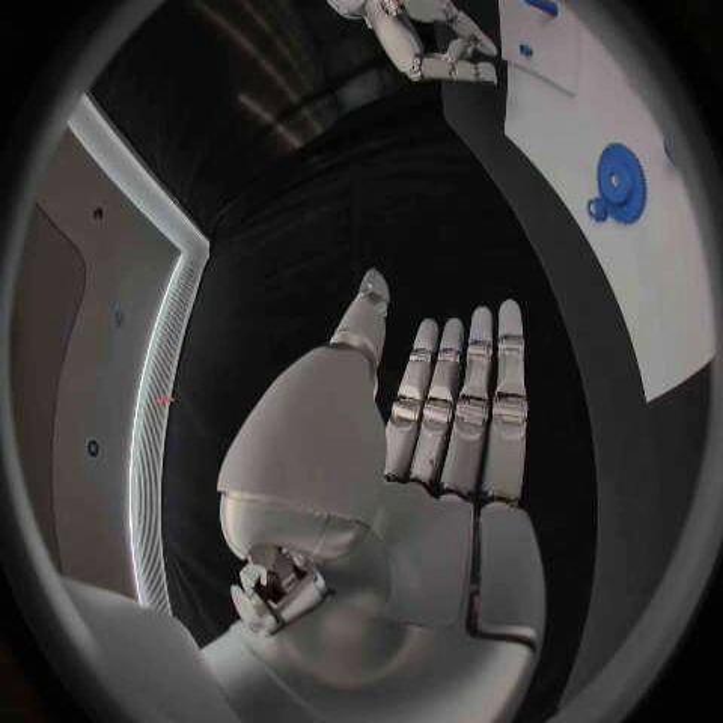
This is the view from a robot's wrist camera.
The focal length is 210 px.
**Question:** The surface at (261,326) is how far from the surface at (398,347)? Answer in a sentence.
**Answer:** The segment joining the surface at (398,347) and the surface at (261,326) has a length of 60.7 centimeters.

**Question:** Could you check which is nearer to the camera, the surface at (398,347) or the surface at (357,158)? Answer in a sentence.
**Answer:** Looking at the surface at (398,347) and the surface at (357,158), what sits nearer the lens is the surface at (398,347).

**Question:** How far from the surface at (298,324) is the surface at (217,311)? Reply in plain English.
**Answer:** Straight-line distance, the surface at (217,311) to the surface at (298,324): 67.3 centimeters.

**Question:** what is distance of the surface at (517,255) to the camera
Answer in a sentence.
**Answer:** From the viewpoint of this photo, the surface at (517,255) is 54.1 centimeters away.

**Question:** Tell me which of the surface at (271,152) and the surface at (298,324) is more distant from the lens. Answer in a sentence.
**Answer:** Of the surface at (271,152) and the surface at (298,324), the one with the larger depth is the surface at (271,152).

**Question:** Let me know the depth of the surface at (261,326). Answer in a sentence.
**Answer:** In camera coordinates, the surface at (261,326) has a depth of 82.9 centimeters.

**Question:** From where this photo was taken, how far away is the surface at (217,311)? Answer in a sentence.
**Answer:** Seen from the camera, the surface at (217,311) lies at a depth of 100.6 centimeters.

